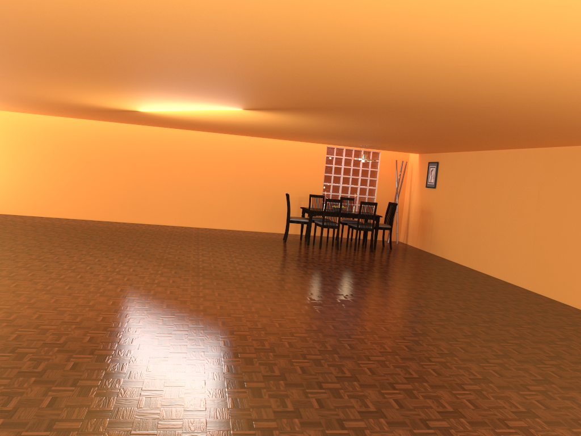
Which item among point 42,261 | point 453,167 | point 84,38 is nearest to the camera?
point 84,38

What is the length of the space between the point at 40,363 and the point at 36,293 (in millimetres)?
1496

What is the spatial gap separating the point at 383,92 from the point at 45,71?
2456 mm

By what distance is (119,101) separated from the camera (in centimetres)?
526

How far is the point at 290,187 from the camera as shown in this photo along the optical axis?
946 cm

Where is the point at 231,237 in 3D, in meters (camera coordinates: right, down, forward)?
(-0.99, 0.32, 8.37)

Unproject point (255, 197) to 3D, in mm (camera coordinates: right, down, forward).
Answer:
(-660, -385, 9360)

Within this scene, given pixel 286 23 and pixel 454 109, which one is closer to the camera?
pixel 286 23

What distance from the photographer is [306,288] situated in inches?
199

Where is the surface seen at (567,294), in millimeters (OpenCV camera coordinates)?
(2997, 833, 5452)

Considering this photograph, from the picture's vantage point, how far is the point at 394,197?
9563 millimetres

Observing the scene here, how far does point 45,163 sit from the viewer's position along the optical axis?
865 cm

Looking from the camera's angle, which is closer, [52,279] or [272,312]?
[272,312]

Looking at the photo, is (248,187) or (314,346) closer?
(314,346)

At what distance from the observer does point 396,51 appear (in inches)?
88.3

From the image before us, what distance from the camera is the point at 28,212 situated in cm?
868

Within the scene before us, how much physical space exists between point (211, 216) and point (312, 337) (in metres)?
5.99

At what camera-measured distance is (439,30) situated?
6.19 ft

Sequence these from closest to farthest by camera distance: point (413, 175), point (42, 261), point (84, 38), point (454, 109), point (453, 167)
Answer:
point (84, 38) → point (454, 109) → point (42, 261) → point (453, 167) → point (413, 175)

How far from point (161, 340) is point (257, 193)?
20.6 feet

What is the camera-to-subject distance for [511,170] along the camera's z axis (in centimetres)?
658

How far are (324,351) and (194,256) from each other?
3.35m

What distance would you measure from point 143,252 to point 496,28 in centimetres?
521
